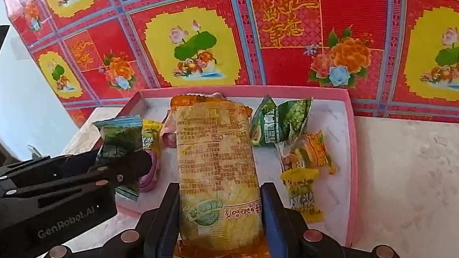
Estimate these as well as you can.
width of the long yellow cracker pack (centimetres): 3.7
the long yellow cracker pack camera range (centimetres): 11.9
